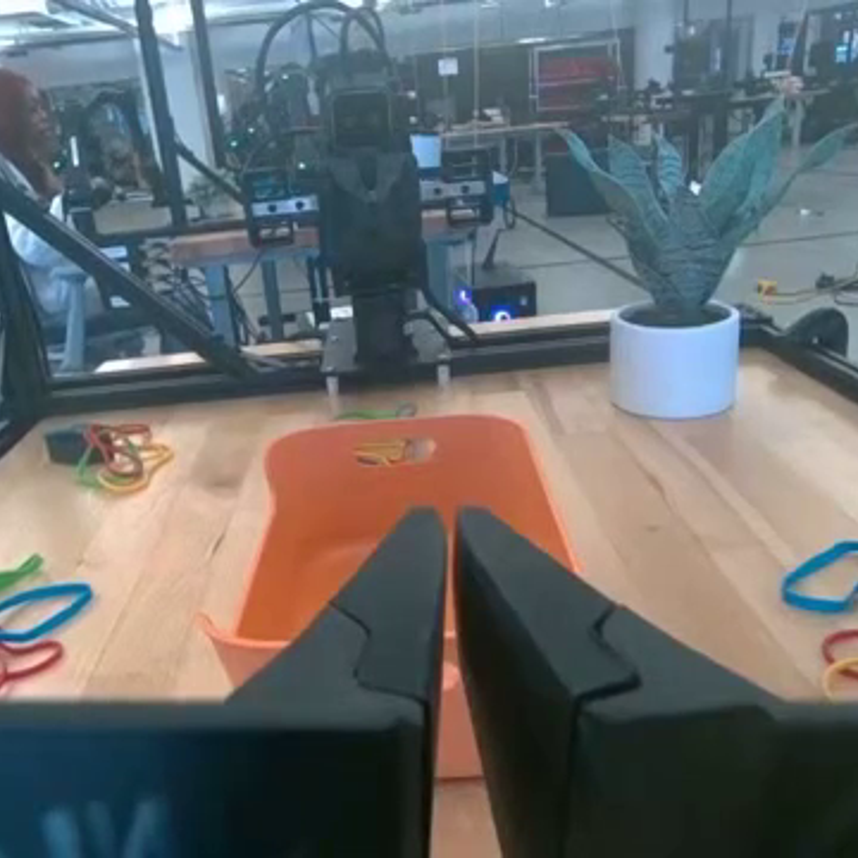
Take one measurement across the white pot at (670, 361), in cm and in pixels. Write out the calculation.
True size ≈ 9.4 cm
Opposite edges: (611, 359), (737, 359)
Apparent size = 737 − 611 = 126 px
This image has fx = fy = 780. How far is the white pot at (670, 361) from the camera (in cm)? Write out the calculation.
Distance from the camera = focal length × true size ÷ apparent size = 780 × 9.4 ÷ 126 = 58.2 cm
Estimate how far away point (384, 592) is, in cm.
7.9
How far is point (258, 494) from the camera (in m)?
0.56
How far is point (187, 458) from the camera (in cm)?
63.6
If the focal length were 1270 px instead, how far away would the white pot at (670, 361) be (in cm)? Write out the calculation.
Distance from the camera = focal length × true size ÷ apparent size = 1270 × 9.4 ÷ 126 = 94.7 cm
